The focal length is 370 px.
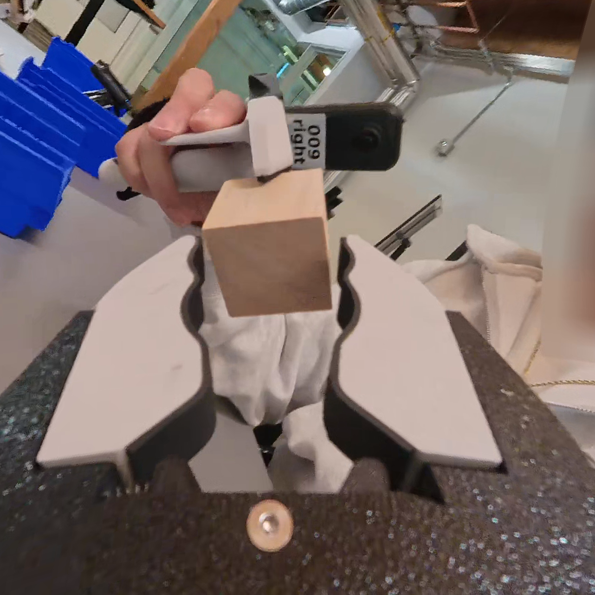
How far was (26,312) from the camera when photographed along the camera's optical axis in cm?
33.2

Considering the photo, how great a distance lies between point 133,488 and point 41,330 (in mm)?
334

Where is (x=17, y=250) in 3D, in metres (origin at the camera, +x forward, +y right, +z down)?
(0.383, -0.304, -0.053)

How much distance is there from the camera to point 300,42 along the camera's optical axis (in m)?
4.71

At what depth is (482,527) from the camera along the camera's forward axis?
57mm

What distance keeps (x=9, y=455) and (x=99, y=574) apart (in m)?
0.03

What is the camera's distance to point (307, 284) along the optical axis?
12.7 centimetres

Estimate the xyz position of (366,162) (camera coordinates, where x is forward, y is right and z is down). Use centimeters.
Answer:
(26.2, 4.8, -9.7)

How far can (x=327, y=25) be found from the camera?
14.473 feet

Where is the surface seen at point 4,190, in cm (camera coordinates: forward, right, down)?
(35.2, -29.7, -11.0)

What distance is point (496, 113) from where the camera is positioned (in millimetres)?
3224

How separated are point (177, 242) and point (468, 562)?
100 millimetres

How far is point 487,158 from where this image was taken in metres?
3.12

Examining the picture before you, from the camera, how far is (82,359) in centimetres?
7.6

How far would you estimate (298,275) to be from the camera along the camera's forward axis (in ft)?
0.41
